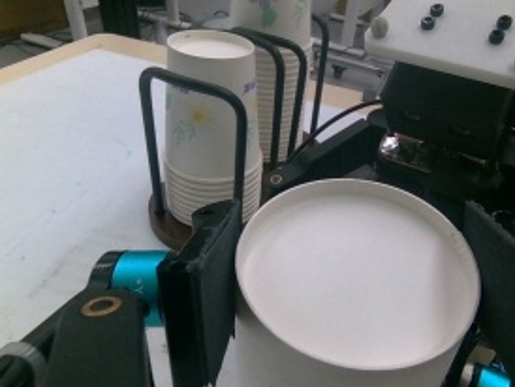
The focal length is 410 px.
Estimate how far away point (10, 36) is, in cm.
206.2
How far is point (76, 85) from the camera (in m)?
0.476
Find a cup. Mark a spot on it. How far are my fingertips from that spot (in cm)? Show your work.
Where the fingertips would meet: pixel (348, 252), depth ~ 11.4 cm
Cup: pixel (358, 282), depth ~ 8.8 cm
Forward = object depth - fingertip depth = 8.8 - 11.4 = -2.6 cm
Right of the fingertips ~ 0.0 cm
Down from the fingertips ~ 0.5 cm
Straight-line distance = sqrt(forward**2 + right**2 + down**2) = sqrt((-2.6)**2 + 0.0**2 + 0.5**2) = 2.6 cm
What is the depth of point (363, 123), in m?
0.176
